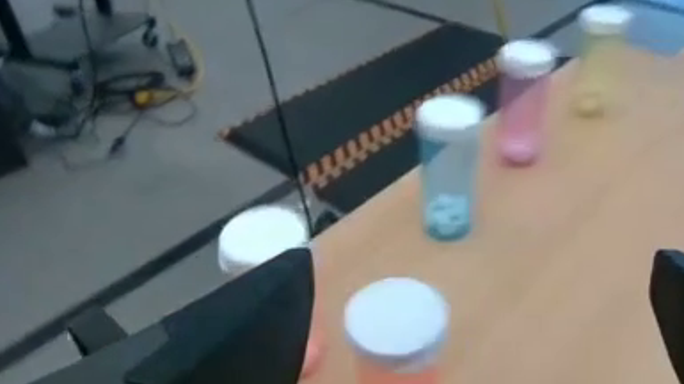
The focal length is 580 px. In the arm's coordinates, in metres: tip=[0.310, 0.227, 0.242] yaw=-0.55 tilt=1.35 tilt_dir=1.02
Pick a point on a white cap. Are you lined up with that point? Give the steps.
White cap: pixel (397, 312)
Where the gripper would land if it went straight down: below the image
Offset right in the image ≈ -0.018 m
Offset up in the image ≈ 0.026 m
Image right, in the arm's axes = (cos(yaw), sin(yaw)) = (cos(-0.55), sin(-0.55)) = (0.853, -0.523)
Image up, in the arm's axes = (-sin(yaw), cos(yaw)) = (0.523, 0.853)
Move = offset right × image right + offset up × image up = -0.018 × (0.853, -0.523) + 0.026 × (0.523, 0.853) = (-0.002, 0.032) m
New position = tip + move = (0.310, 0.227) + (-0.002, 0.032) = (0.308, 0.259) m
Distance to move = √((-0.002)² + 0.032²) = 0.032 m
Lined up (within 0.02 m)? 0.032 ≥ 0.02, so no
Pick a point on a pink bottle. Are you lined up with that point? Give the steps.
Pink bottle: pixel (526, 56)
Where the gripper would land if it went straight down: below the image
Offset right in the image ≈ 0.038 m
Offset up in the image ≈ 0.189 m
Image right, in the arm's axes = (cos(yaw), sin(yaw)) = (cos(-0.55), sin(-0.55)) = (0.853, -0.523)
Image up, in the arm's axes = (-sin(yaw), cos(yaw)) = (0.523, 0.853)
Move = offset right × image right + offset up × image up = 0.038 × (0.853, -0.523) + 0.189 × (0.523, 0.853) = (0.131, 0.141) m
New position = tip + move = (0.310, 0.227) + (0.131, 0.141) = (0.441, 0.368) m
Distance to move = √(0.131² + 0.141²) = 0.192 m
Lined up (within 0.02 m)? 0.192 ≥ 0.02, so no
